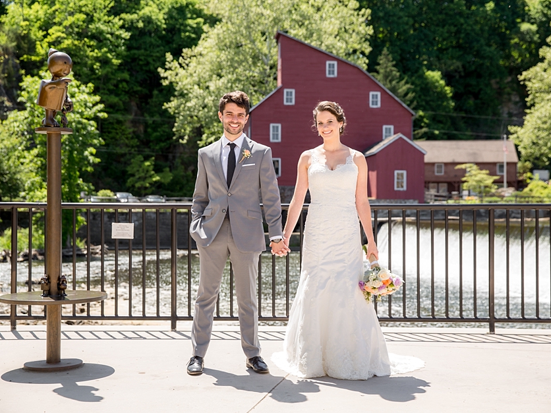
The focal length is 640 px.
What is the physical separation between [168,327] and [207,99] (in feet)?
101

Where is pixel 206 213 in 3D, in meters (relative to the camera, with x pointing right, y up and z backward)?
(-0.48, -0.05, -4.45)

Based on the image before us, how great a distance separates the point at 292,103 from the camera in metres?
37.9

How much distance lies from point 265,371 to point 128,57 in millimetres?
51292

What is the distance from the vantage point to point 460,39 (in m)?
71.4

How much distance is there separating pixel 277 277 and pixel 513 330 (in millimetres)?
12999

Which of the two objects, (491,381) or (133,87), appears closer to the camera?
(491,381)

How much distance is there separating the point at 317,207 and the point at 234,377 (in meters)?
1.35

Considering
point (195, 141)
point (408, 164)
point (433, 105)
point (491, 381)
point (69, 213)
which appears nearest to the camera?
point (491, 381)

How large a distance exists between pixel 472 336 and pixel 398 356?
1.32m

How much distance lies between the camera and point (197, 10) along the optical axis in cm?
5570

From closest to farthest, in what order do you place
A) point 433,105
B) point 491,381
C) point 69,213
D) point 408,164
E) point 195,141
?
1. point 491,381
2. point 69,213
3. point 408,164
4. point 195,141
5. point 433,105

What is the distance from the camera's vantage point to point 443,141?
64.6 meters

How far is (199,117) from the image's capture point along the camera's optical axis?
1502 inches

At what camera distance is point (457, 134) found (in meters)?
69.3

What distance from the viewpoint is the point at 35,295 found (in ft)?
15.0

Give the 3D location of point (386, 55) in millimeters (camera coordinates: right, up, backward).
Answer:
(9929, 13493, -57107)

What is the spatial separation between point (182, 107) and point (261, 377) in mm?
36583

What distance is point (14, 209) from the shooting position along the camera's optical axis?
6294mm

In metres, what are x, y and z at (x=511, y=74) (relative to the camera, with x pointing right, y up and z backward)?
(27.26, 15.29, -73.44)

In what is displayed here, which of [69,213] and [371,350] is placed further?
[69,213]

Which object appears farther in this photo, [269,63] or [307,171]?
[269,63]

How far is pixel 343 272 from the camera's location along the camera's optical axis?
462 centimetres
